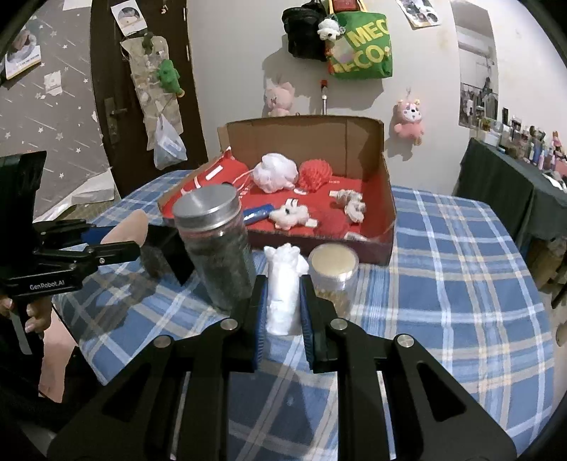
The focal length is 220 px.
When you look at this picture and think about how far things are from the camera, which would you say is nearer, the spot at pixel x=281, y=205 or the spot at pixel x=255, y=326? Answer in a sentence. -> Measured from the camera, the closer of the spot at pixel x=281, y=205 and the spot at pixel x=255, y=326 is the spot at pixel x=255, y=326.
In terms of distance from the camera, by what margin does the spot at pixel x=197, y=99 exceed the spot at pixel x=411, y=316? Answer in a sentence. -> Relative to the camera, the spot at pixel x=197, y=99 is deeper than the spot at pixel x=411, y=316 by 1.172 metres.
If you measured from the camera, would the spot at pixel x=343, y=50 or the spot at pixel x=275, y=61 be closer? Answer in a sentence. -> Of the spot at pixel x=343, y=50 and the spot at pixel x=275, y=61, the camera is closer to the spot at pixel x=343, y=50.
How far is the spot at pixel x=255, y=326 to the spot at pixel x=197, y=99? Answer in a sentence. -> Taking depth into account, the spot at pixel x=255, y=326 and the spot at pixel x=197, y=99 are 1.732 metres apart.
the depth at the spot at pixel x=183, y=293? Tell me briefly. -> The spot at pixel x=183, y=293 sits 0.245 metres from the camera.
